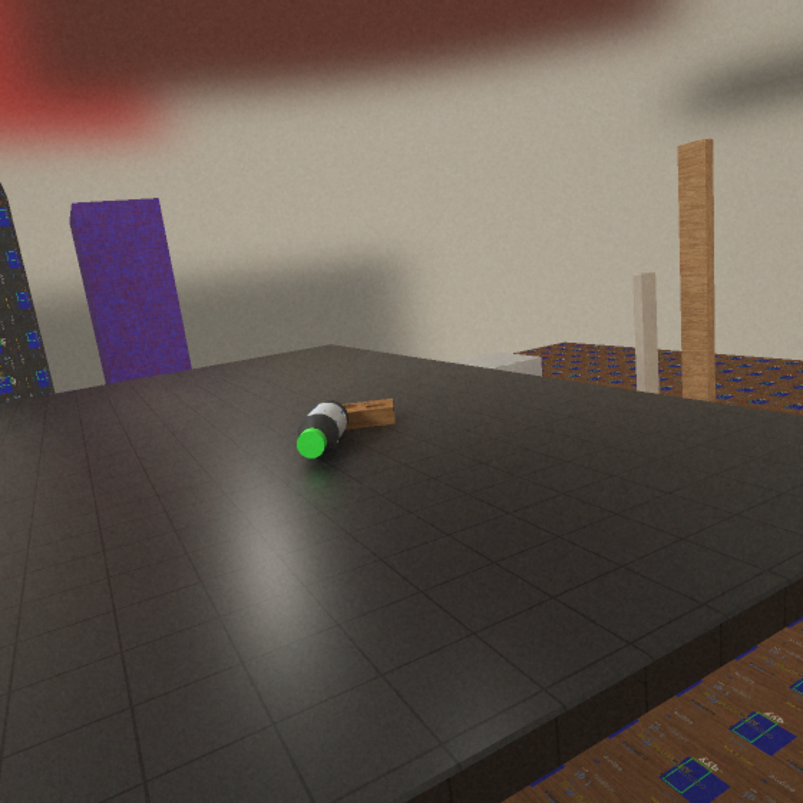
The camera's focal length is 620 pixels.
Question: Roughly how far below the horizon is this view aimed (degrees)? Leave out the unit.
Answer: 13

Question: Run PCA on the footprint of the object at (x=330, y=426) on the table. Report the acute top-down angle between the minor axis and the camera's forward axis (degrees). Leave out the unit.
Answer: 86

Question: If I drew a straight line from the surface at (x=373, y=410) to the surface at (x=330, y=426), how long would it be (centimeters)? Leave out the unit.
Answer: 11.7

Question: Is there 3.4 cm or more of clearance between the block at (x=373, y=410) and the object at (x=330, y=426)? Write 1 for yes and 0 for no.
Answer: 0

